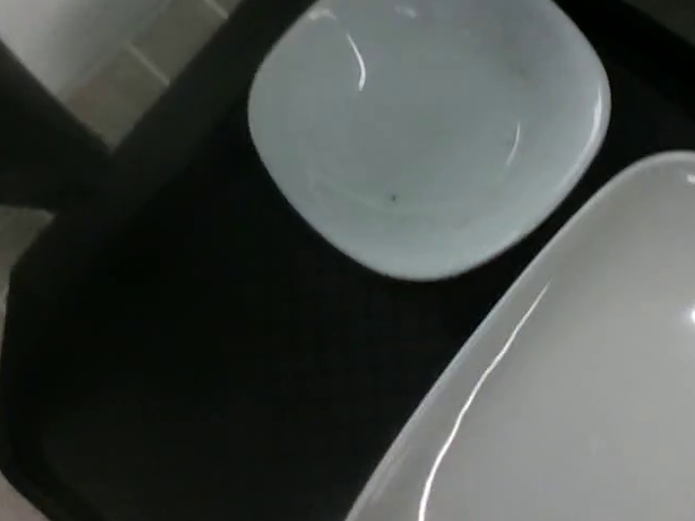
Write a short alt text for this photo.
Two pale dishes on a black tray

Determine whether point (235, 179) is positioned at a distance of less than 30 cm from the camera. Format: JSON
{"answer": false}

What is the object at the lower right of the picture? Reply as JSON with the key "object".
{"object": "glossy white dish"}

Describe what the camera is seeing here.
Two glossy, pale dishes with rounded corners sit on a black tray, and both look empty apart from a small dark speck in one of them. Part of a tiled surface shows beyond the tray at the upper left, and the scene is dimly lit.

